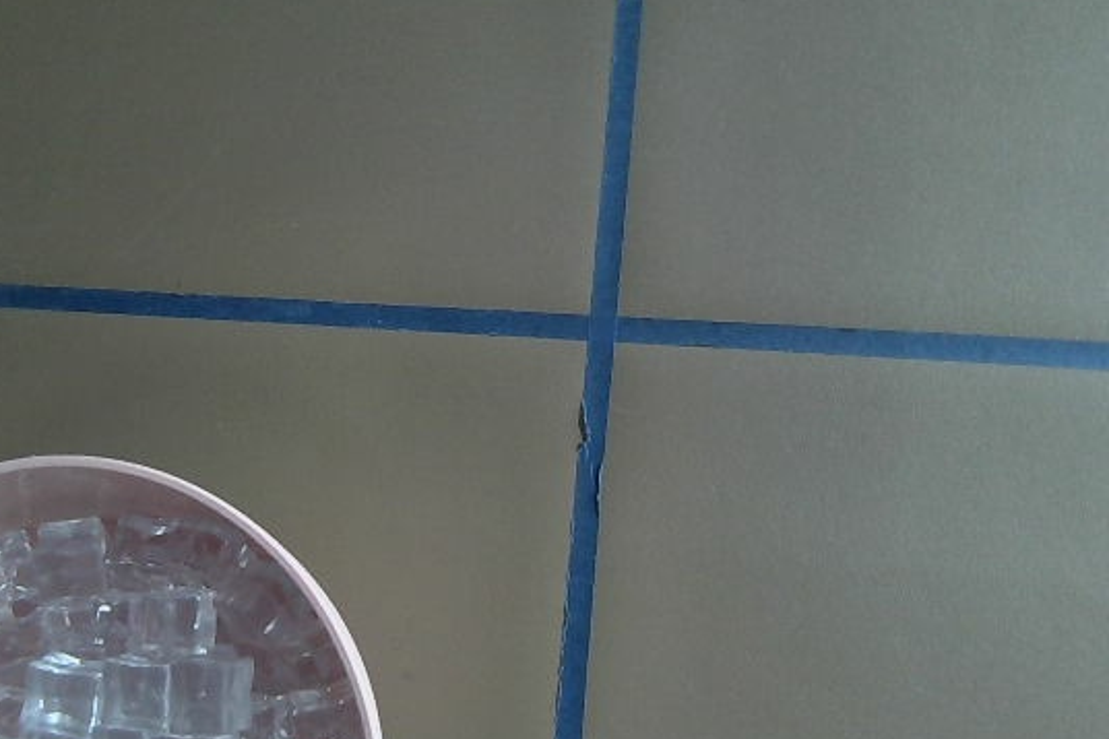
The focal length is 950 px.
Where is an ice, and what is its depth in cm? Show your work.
Location: (133, 680)
Edges: (134, 728), (138, 658)
Span in the image = √((138 - 134)² + (728 - 658)²) = 70 px
Physical span ≈ 2.4 cm
Distance = focal length · physical span / span in the image = 950 · 2.4 / 70 = 32.6 cm
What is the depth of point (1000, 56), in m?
0.35
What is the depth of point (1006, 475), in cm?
34.5
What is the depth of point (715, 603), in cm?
35.6
